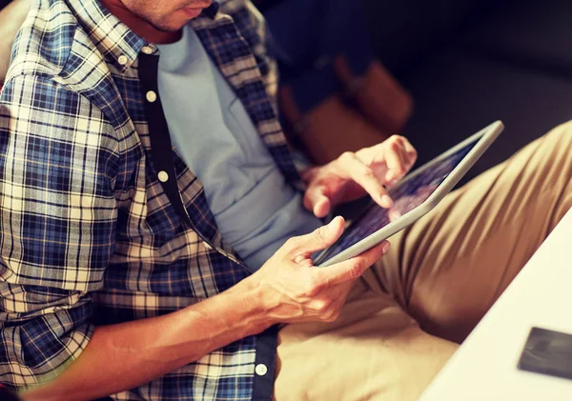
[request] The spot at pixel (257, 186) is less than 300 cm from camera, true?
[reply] Yes.
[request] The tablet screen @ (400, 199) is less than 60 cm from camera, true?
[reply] No.
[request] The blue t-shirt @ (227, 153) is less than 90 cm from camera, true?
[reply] No.
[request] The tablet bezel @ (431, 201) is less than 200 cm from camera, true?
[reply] Yes.
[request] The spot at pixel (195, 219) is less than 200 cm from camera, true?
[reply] Yes.
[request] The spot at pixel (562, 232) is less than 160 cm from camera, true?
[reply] Yes.
